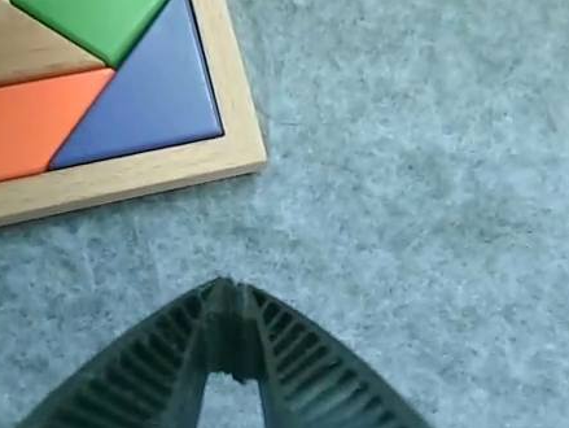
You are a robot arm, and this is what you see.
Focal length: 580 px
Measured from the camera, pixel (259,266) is 0.169 m away.
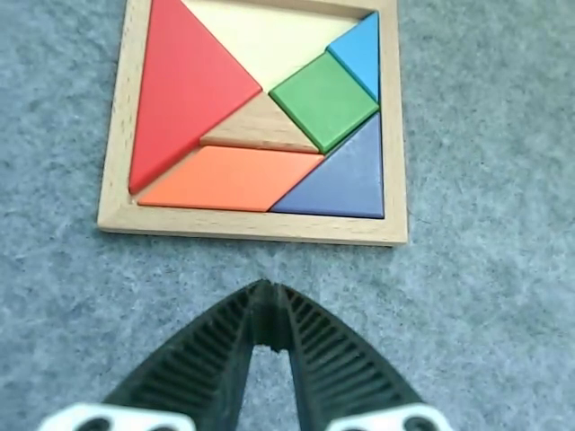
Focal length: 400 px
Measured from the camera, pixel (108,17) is 0.179 m away.
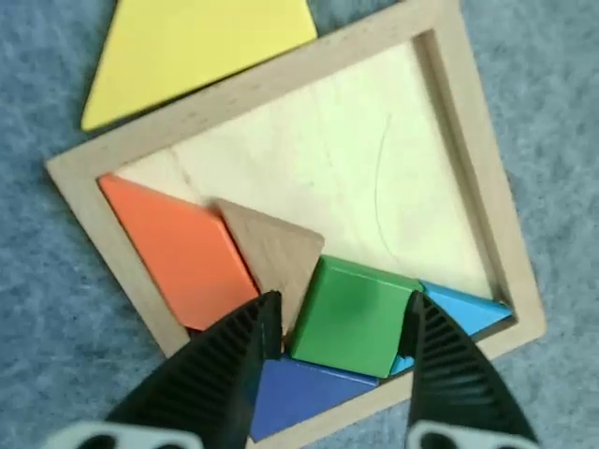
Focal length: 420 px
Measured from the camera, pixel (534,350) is 0.176 m away.
